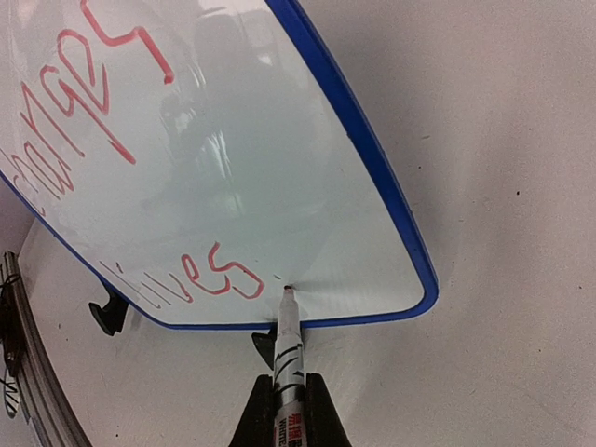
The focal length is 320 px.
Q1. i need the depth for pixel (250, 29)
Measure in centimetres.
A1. 6.7 centimetres

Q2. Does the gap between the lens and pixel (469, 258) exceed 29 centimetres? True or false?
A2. False

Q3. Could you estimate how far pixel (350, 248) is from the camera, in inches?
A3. 4.4 inches

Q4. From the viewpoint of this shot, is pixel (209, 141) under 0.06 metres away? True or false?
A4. False

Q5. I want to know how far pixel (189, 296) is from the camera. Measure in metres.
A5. 0.177 metres

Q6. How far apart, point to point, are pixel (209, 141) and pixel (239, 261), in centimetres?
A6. 5.8 centimetres

